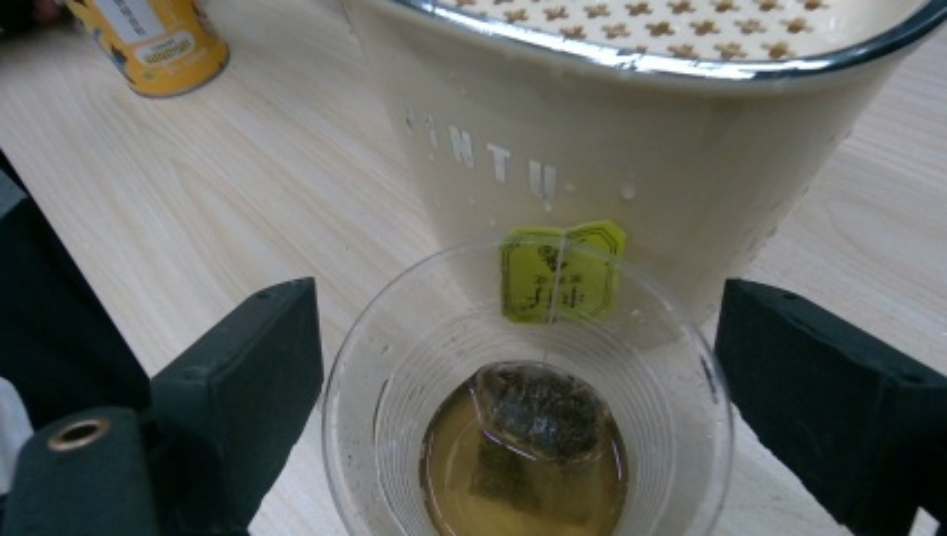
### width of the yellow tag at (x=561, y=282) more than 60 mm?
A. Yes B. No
B. No

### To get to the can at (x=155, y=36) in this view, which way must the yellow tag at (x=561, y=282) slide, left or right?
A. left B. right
A. left

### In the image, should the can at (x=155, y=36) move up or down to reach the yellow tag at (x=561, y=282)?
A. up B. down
B. down

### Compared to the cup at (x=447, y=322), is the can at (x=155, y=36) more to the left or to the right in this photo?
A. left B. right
A. left

